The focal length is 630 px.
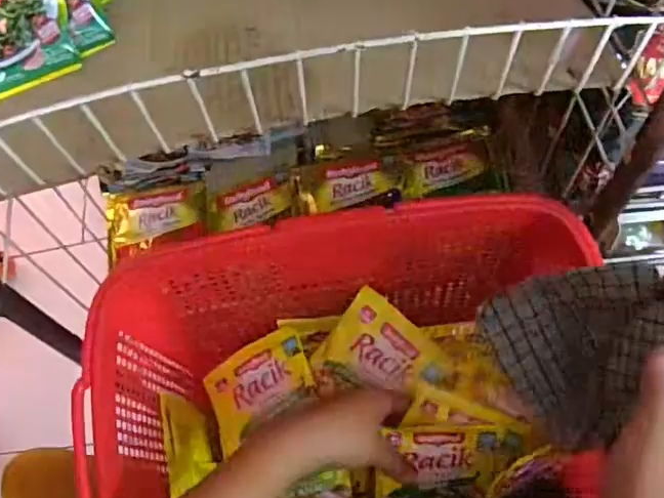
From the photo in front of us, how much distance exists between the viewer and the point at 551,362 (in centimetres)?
41.2

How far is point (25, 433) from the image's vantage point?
1101 mm

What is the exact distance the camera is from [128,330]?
1.629 feet

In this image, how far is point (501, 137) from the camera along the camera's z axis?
631 mm

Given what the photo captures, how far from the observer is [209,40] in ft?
1.231

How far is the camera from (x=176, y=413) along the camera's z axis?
539 millimetres

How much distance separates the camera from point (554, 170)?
1.991ft

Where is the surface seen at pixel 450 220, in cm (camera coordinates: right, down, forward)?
(9.5, -2.4, 50.6)

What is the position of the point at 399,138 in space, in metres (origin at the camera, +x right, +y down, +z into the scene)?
(0.072, -0.121, 0.681)

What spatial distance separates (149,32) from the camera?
385 millimetres

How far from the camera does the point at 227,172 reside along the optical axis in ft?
2.252
